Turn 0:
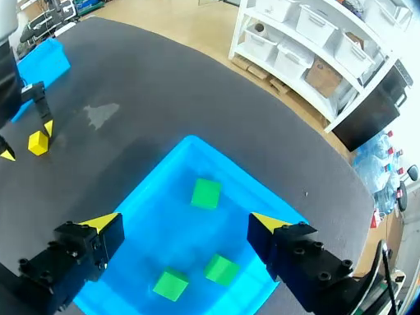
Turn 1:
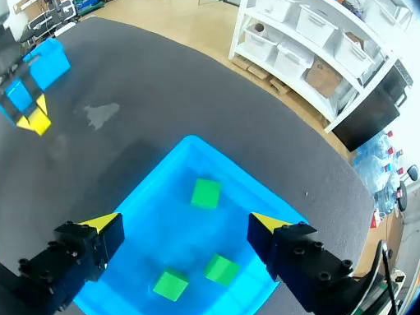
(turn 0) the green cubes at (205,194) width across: 0.030m.
